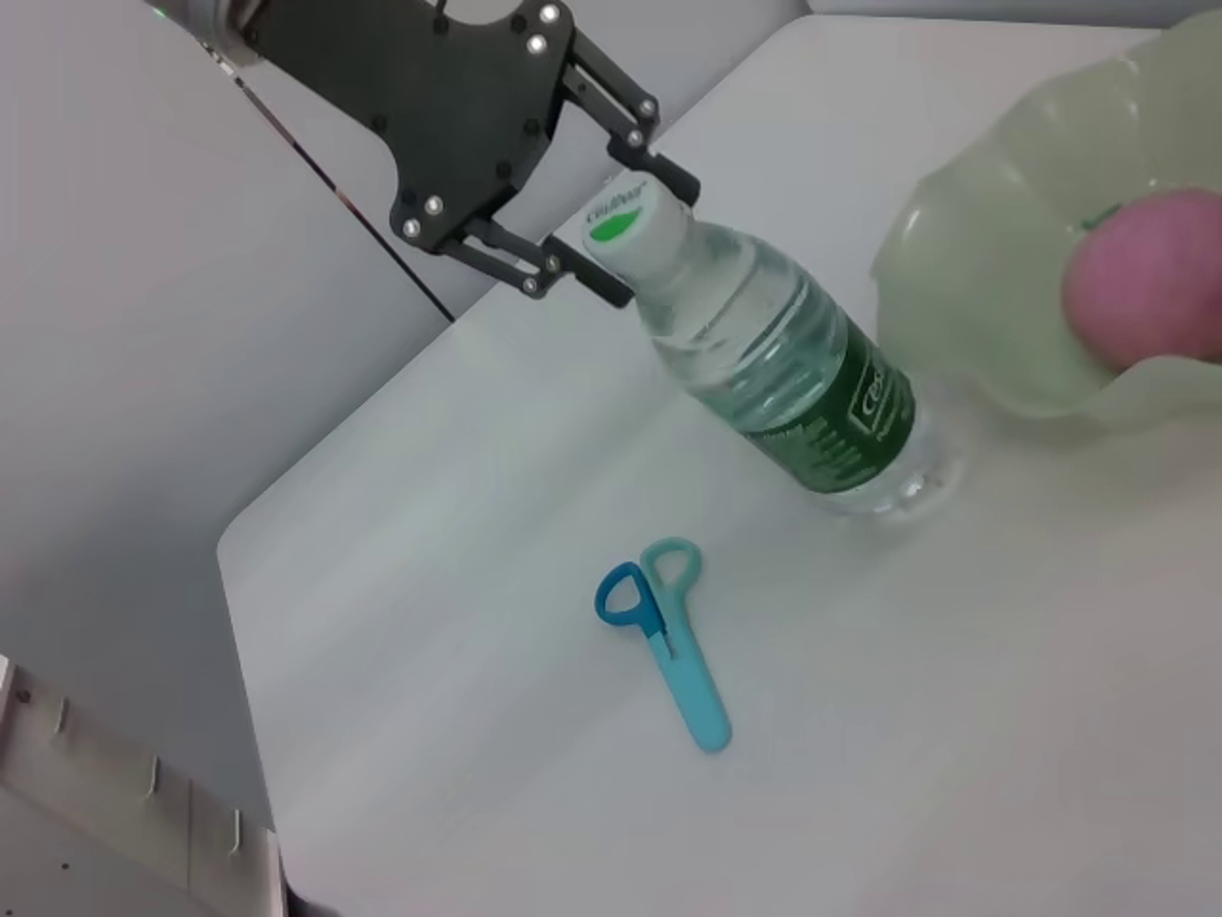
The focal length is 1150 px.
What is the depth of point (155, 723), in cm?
89.2
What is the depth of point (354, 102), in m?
0.372
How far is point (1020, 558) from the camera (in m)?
0.408
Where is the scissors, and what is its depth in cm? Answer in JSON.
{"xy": [659, 612], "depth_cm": 49.1}
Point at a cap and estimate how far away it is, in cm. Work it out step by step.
Position in the image: (638, 224)
Edges: (601, 263), (672, 192)
Span in the image = √((672 − 601)² + (263 − 192)²) = 100 px
True span ≈ 3.1 cm
Distance from the camera = focal length × true span ÷ span in the image = 1150 × 3.1 ÷ 100 = 35.6 cm
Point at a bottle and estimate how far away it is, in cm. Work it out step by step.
Position in the image: (745, 329)
Edges: (713, 412), (816, 284)
Span in the image = √((816 − 713)² + (412 − 284)²) = 164 px
True span ≈ 5.7 cm
Distance from the camera = focal length × true span ÷ span in the image = 1150 × 5.7 ÷ 164 = 40.0 cm
